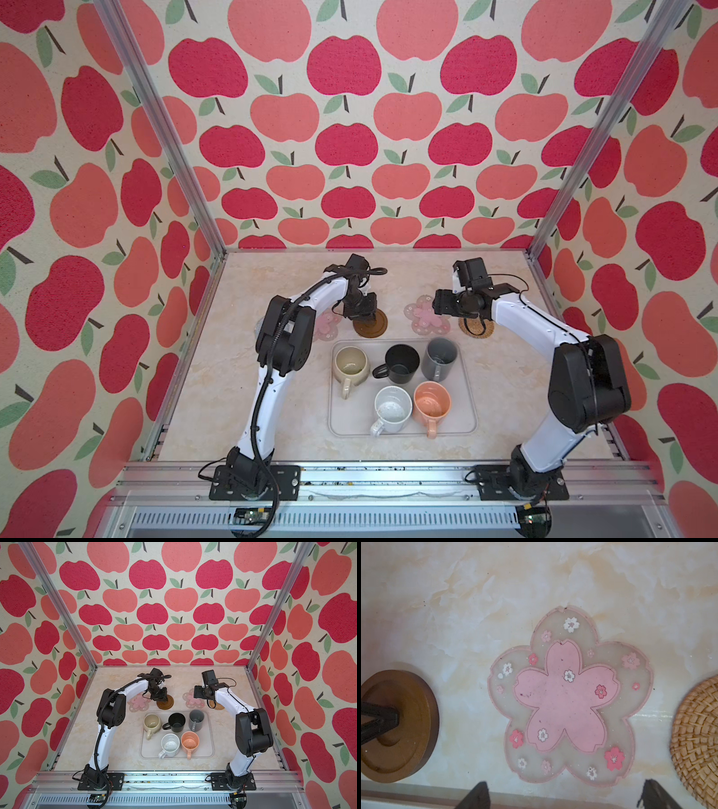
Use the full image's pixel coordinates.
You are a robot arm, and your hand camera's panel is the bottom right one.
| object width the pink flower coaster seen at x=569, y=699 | 142 millimeters |
